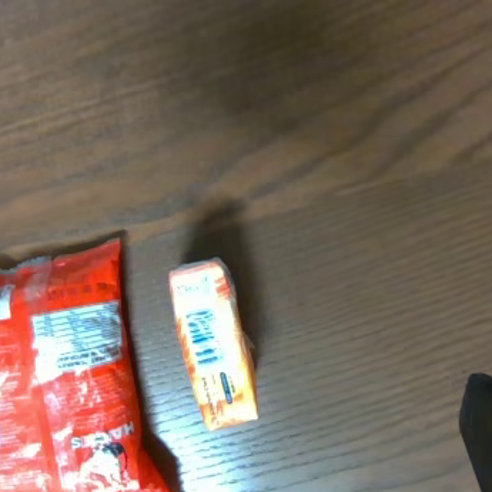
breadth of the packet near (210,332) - 3 cm.
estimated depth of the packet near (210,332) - 21 cm.
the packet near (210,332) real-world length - 8 cm.
